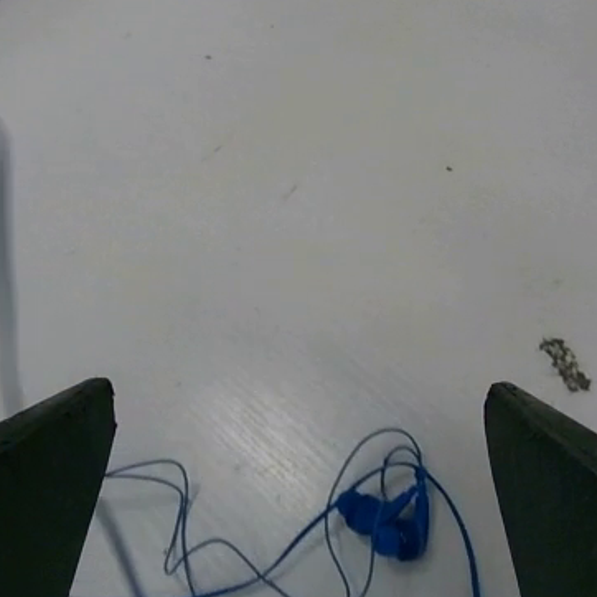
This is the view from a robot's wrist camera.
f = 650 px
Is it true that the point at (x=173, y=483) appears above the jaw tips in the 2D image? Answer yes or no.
No.
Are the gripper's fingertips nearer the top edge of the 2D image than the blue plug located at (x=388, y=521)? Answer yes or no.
Yes.
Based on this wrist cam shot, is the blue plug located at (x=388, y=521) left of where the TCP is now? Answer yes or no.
No.
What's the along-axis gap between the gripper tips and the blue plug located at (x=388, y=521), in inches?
Approx. 0.9 inches.
